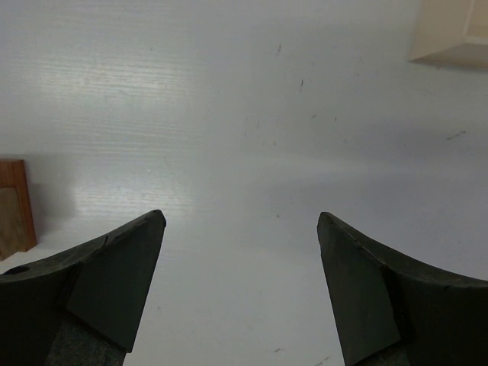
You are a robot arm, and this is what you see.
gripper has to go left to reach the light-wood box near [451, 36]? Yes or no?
no
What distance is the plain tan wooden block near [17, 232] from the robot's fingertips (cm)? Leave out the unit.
24.7
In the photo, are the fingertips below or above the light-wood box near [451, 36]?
below
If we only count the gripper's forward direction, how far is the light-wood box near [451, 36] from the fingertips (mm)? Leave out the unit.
125
